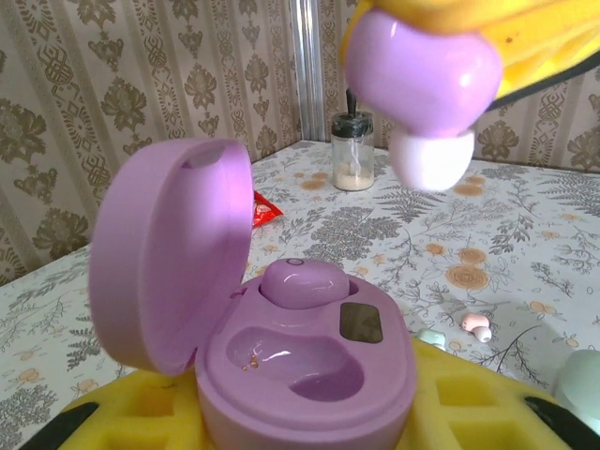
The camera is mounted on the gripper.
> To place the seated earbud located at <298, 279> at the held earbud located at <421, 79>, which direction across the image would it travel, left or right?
right
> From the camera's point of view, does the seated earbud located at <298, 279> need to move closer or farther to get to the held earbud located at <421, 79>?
closer
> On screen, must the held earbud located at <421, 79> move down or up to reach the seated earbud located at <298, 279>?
down
